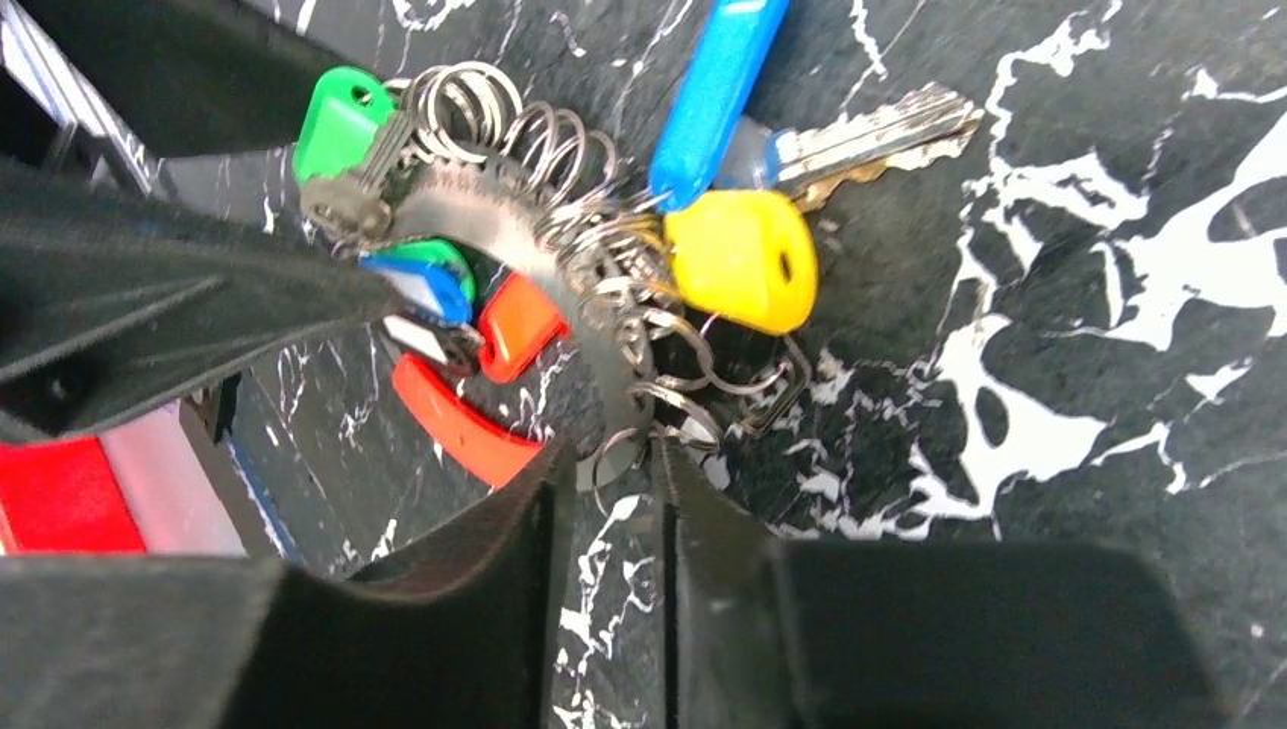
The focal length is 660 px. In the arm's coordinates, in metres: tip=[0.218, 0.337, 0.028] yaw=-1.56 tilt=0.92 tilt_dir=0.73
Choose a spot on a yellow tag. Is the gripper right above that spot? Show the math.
Yellow tag: at (744, 258)
Spot straight below the gripper: (621, 444)
Offset right in the image ≈ 0.040 m
Offset up in the image ≈ 0.045 m
Image right, in the arm's axes = (cos(yaw), sin(yaw)) = (cos(-1.56), sin(-1.56)) = (0.011, -1.000)
Image up, in the arm's axes = (-sin(yaw), cos(yaw)) = (1.000, 0.011)
Move = offset right × image right + offset up × image up = 0.040 × (0.011, -1.000) + 0.045 × (1.000, 0.011) = (0.045, -0.040) m
Target = tip + move = (0.218, 0.337) + (0.045, -0.040) = (0.263, 0.297) m
Length of the move = √(0.045² + (-0.040)²) = 0.060 m
Lined up (within 0.02 m)? 0.060 ≥ 0.02, so no
